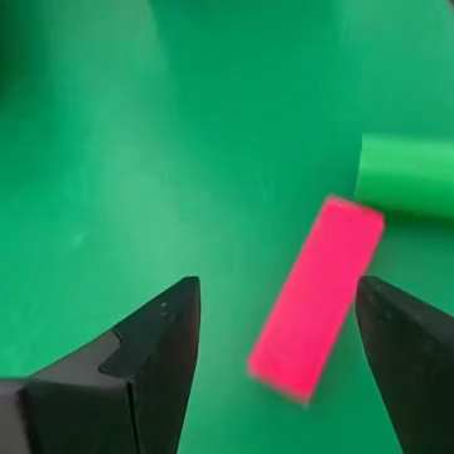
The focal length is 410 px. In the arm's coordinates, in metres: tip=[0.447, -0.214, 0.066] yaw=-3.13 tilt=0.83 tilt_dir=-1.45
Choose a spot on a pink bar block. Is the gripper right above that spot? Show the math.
Pink bar block: pixel (317, 300)
Where the gripper would land: (287, 335)
Gap right in the picture ≈ 0.011 m
Gap up in the picture ≈ 0.012 m
Picture right, in the arm's axes = (cos(yaw), sin(yaw)) = (cos(-3.13), sin(-3.13)) = (-1.000, -0.012)
Picture up, in the arm's axes = (-sin(yaw), cos(yaw)) = (0.012, -1.000)
Move = gap right · picture right + gap up · picture up = 0.011 · (-1.000, -0.012) + 0.012 · (0.012, -1.000) = (-0.011, -0.012) m
Target = tip + move = (0.447, -0.214) + (-0.011, -0.012) = (0.436, -0.226) m
Distance to move = √((-0.011)² + (-0.012)²) = 0.016 m
Lined up (within 0.02 m)? 0.016 < 0.02, so yes
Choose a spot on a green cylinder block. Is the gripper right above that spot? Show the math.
Green cylinder block: pixel (444, 179)
Where the gripper would land: (287, 335)
Gap right in the picture ≈ 0.059 m
Gap up in the picture ≈ 0.049 m
Picture right, in the arm's axes = (cos(yaw), sin(yaw)) = (cos(-3.13), sin(-3.13)) = (-1.000, -0.012)
Picture up, in the arm's axes = (-sin(yaw), cos(yaw)) = (0.012, -1.000)
Move = gap right · picture right + gap up · picture up = 0.059 · (-1.000, -0.012) + 0.049 · (0.012, -1.000) = (-0.058, -0.050) m
Target = tip + move = (0.447, -0.214) + (-0.058, -0.050) = (0.389, -0.264) m
Distance to move = √((-0.058)² + (-0.050)²) = 0.077 m
Lined up (within 0.02 m)? 0.077 ≥ 0.02, so no
